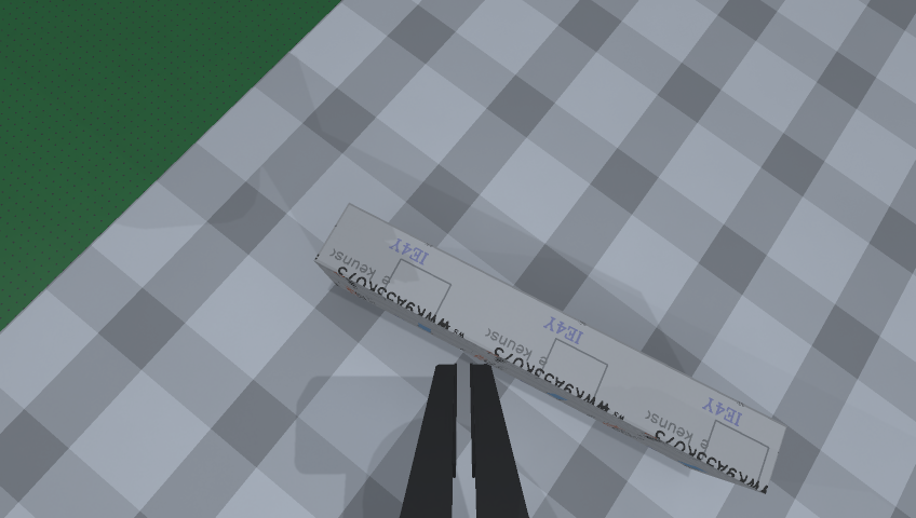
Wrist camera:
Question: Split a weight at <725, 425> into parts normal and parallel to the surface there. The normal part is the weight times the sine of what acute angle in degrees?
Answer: 90

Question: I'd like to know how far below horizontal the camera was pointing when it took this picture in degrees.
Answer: 76

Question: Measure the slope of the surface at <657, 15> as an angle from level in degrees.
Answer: 0

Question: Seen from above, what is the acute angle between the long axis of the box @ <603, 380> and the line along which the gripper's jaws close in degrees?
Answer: 27

